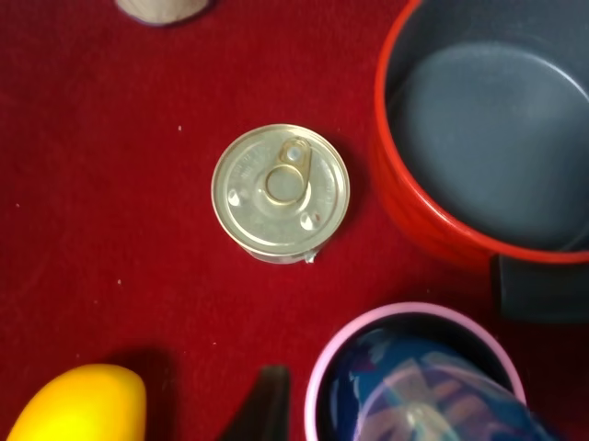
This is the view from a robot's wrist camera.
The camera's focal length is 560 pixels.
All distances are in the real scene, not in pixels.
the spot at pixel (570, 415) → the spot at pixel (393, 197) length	0.14 meters
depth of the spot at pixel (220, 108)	0.32 meters
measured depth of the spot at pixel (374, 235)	0.30 meters
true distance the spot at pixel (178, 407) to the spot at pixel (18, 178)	0.15 meters
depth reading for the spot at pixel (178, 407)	0.28 meters
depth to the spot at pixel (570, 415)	0.27 meters
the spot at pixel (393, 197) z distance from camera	0.27 meters
